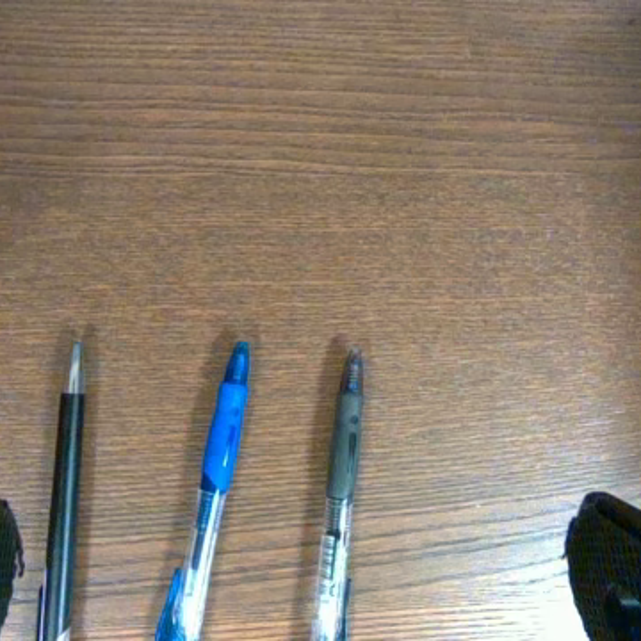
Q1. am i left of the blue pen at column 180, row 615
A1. nope

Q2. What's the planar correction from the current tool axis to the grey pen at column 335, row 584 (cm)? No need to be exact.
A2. The sideways and vertical offset from the gripper's axis to the grey pen at column 335, row 584 is 1cm to the right and 11cm down.

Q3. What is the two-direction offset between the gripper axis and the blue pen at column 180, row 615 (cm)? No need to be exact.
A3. The in-plane displacement from the gripper axis to the blue pen at column 180, row 615 amounts to 4cm to the left and 12cm down.

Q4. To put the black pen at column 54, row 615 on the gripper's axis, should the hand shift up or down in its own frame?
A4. In the end effector's frame, the vertical direction toward the black pen at column 54, row 615 is down.

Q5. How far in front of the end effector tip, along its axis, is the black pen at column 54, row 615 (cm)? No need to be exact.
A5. Approx. 7cm.

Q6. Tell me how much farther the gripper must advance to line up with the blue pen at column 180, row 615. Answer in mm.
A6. Estimated 74mm.

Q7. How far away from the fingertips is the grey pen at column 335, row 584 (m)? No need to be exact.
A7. About 0.14m from the grey pen at column 335, row 584.

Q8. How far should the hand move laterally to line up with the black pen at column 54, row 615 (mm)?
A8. For the black pen at column 54, row 615: 89mm to the left.

